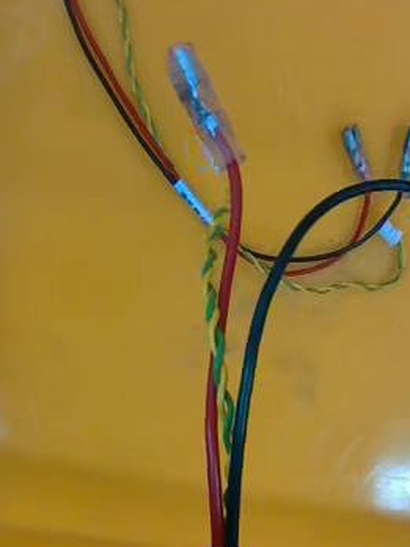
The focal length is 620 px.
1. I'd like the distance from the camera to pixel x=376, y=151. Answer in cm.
The depth is 22.3 centimetres.
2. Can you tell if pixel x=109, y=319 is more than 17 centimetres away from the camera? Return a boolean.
True
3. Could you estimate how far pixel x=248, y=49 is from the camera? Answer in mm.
214 millimetres, roughly.
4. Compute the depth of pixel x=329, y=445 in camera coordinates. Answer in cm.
Its depth is about 26.3 centimetres.
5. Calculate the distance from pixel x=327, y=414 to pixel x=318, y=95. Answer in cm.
Somewhere around 12.8 centimetres.
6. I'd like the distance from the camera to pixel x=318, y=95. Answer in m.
Roughly 0.218 metres from the viewpoint.
